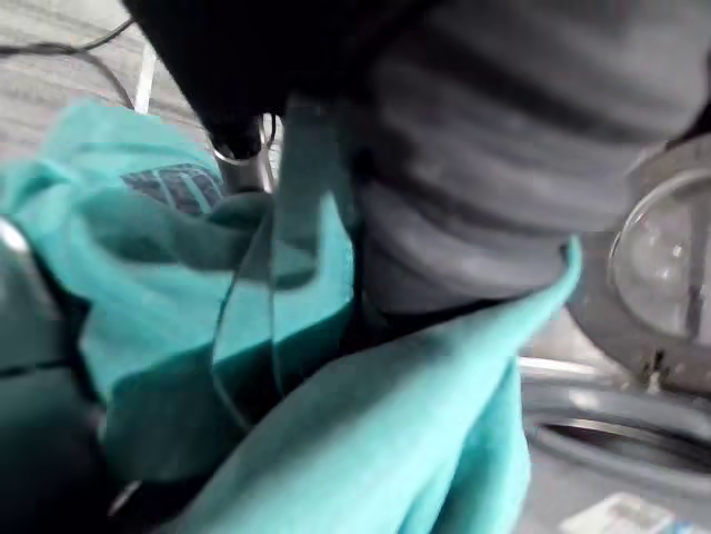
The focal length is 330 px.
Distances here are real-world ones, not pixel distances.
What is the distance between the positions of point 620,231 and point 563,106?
25.18 inches

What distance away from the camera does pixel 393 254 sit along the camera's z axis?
0.231ft

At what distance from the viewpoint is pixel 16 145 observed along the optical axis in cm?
42.7

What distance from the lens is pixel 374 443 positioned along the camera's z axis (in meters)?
0.061

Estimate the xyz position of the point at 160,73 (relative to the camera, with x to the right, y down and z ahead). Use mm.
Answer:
(-308, -306, 509)

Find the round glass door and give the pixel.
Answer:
(666,278)

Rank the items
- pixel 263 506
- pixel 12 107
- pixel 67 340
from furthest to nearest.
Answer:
pixel 12 107 → pixel 67 340 → pixel 263 506

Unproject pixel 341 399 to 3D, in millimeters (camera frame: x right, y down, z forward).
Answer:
(-4, 24, 66)

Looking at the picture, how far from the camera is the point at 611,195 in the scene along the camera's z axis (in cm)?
6.3

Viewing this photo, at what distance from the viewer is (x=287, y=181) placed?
7.6 centimetres

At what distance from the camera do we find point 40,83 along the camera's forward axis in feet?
1.434

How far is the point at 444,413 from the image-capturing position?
0.064 metres

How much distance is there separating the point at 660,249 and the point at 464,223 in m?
0.602

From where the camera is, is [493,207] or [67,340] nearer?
[493,207]

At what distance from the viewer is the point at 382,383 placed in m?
0.069

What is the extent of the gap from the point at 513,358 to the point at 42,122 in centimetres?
62.4
